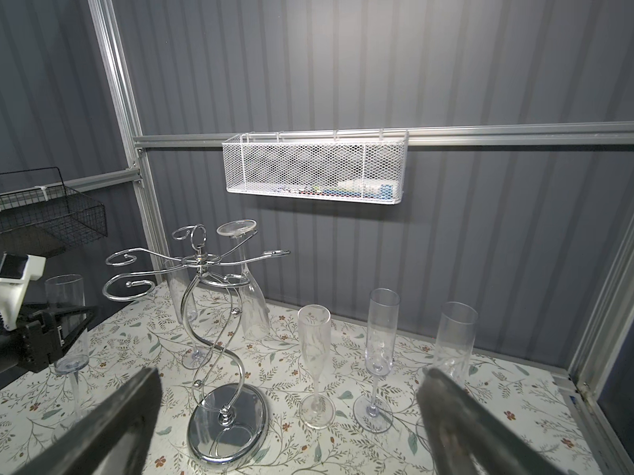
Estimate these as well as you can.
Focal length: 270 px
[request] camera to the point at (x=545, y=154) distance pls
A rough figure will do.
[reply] 52 cm
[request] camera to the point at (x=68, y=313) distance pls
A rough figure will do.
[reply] 35 cm
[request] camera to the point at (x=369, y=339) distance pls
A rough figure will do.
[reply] 45 cm
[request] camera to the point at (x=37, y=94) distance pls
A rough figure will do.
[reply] 57 cm
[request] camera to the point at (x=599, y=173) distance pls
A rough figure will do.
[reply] 51 cm
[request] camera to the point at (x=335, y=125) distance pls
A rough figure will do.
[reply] 61 cm
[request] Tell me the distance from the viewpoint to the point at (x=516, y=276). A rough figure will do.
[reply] 61 cm
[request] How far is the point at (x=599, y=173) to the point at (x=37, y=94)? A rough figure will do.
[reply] 118 cm
